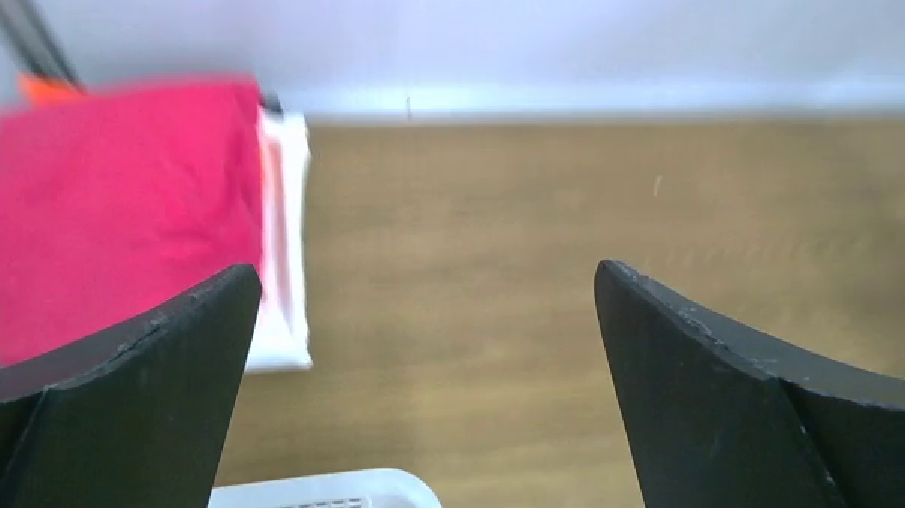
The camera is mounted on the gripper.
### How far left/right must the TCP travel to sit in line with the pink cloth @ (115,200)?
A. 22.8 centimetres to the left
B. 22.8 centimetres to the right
A

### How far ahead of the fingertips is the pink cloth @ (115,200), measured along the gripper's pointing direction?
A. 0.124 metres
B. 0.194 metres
B

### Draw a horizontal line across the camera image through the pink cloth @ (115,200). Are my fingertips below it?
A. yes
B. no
A

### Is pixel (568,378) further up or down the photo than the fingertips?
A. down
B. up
A

